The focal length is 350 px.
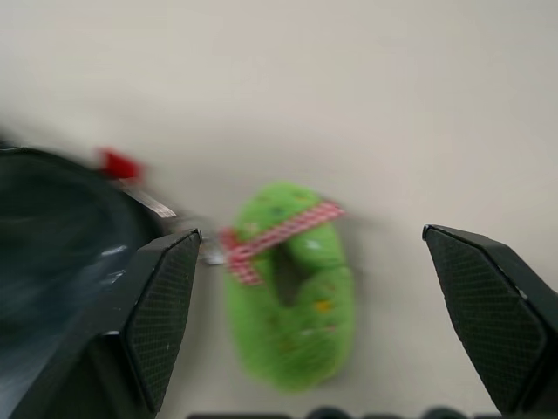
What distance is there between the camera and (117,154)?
18.5cm

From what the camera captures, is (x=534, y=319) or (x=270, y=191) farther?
(x=270, y=191)

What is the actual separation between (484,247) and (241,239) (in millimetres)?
92

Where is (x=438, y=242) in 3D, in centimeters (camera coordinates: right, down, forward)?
(4.7, 0.9, 9.8)

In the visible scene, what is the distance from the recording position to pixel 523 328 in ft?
0.208

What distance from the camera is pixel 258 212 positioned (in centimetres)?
15.1

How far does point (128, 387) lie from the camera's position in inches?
2.46

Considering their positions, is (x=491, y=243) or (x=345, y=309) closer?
(x=491, y=243)

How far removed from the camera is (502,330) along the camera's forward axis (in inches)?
2.71

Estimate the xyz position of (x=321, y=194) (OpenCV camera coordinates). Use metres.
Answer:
(0.023, -0.008, 0.170)

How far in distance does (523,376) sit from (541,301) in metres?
0.014

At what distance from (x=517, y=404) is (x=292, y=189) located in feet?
0.355

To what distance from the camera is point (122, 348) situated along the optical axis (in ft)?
0.193

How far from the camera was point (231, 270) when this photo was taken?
14.1cm

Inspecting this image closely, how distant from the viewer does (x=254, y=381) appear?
131 mm

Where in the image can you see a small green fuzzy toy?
(292, 292)

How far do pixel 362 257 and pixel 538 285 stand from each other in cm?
8.8

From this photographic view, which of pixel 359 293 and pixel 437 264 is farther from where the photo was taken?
pixel 359 293
